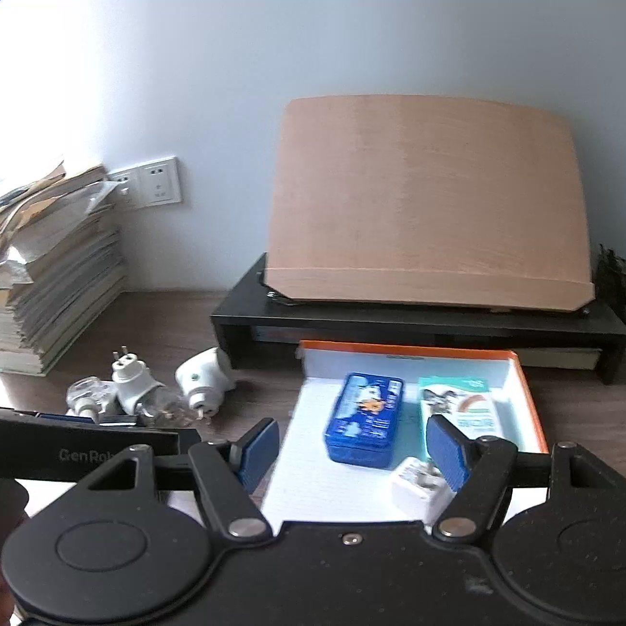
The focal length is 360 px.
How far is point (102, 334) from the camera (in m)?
0.499
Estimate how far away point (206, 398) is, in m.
0.340
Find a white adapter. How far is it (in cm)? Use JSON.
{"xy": [418, 491], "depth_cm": 23.5}
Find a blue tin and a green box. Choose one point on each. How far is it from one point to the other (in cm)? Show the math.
Blue tin: pixel (362, 426), depth ≈ 29.9 cm
Green box: pixel (461, 409), depth ≈ 31.1 cm
Offset across the image ≈ 9.0 cm
Depth offset = 31.1 - 29.9 = 1.2 cm
Distance = √(offset across the image² + depth offset²) = √(9.0² + 1.2²) = 9.1 cm
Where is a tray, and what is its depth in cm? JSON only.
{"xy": [526, 400], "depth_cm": 29.7}
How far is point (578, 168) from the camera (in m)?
0.360
